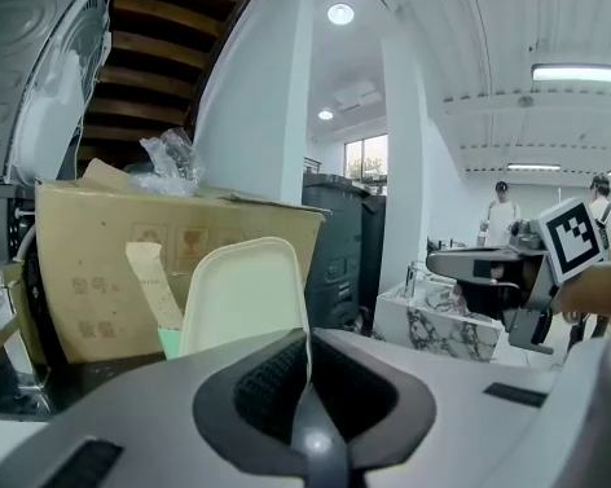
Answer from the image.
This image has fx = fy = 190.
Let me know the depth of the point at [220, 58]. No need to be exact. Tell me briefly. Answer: Close to 1317mm.
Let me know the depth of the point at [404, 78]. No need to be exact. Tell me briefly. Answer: Close to 1003mm.
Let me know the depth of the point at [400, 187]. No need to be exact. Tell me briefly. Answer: Close to 1142mm.
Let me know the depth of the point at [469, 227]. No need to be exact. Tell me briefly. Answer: Close to 4253mm.
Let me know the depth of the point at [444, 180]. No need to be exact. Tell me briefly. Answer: Close to 4516mm.
